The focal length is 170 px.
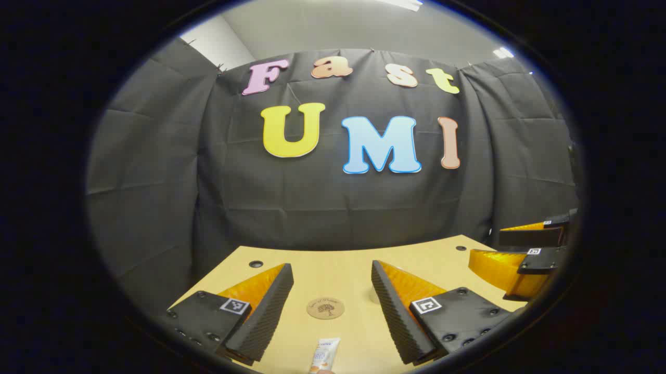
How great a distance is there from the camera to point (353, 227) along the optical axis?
2.717 feet

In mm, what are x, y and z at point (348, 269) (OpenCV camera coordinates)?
(56, 324, 544)

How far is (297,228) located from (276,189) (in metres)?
0.251

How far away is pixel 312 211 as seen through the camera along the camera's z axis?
832 mm

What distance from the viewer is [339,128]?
2.745 ft

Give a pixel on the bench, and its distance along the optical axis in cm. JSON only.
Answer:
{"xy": [343, 272], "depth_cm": 51.8}

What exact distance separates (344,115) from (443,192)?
0.753 meters

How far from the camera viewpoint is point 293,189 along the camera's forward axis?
83.5cm

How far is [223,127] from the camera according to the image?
2.765 feet

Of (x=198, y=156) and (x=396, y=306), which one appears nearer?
(x=396, y=306)

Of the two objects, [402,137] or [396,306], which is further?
[402,137]

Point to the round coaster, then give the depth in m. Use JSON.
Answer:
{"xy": [325, 307], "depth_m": 0.333}

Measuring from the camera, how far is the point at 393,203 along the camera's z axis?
824mm

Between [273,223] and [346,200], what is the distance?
16.00 inches

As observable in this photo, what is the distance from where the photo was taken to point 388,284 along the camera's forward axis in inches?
3.81

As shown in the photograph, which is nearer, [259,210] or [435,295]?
[435,295]

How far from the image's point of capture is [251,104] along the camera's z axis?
0.849 metres

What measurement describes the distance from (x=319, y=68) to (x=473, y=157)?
1223mm

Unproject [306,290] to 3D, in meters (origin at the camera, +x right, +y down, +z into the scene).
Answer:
(-0.081, 0.337, 0.412)
